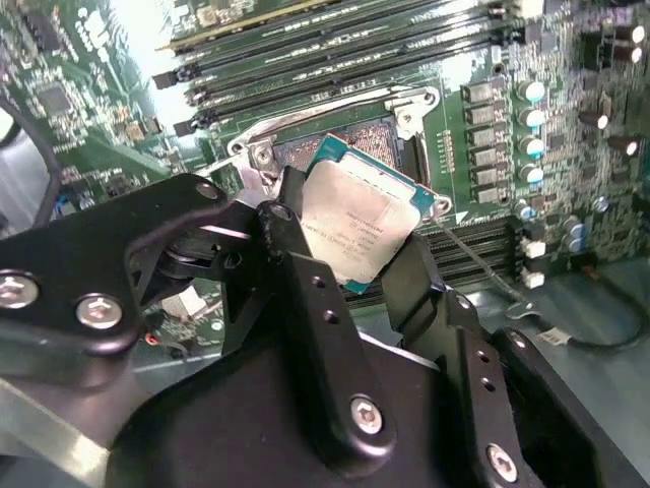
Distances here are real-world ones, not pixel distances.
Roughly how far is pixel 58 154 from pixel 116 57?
0.197 feet

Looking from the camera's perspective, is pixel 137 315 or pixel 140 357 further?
pixel 140 357

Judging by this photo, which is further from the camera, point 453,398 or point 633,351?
point 633,351

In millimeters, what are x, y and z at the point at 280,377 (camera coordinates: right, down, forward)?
(-8, 24, 71)

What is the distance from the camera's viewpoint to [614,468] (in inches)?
3.31

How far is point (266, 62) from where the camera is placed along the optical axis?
17.7 cm

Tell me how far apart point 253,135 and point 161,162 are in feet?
0.163

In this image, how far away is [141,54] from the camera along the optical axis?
177mm

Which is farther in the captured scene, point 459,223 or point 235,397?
point 459,223

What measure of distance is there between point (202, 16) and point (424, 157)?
0.118m

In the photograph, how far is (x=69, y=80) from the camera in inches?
7.19

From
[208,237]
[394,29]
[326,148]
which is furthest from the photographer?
[394,29]

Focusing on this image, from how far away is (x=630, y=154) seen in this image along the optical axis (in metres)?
0.188

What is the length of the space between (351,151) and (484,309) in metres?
0.146

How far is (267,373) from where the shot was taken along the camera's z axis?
7.0cm

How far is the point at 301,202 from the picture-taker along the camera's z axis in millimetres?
136

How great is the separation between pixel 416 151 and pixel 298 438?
0.534 ft

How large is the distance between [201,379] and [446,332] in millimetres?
67

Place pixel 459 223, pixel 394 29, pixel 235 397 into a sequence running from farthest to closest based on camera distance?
1. pixel 459 223
2. pixel 394 29
3. pixel 235 397

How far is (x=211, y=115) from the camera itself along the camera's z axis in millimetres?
188

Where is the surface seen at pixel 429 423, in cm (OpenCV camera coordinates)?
(2.1, 3.6, 7.8)

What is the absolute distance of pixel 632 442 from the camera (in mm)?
158

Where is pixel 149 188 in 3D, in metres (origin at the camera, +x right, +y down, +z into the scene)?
(-0.042, -0.013, 0.096)
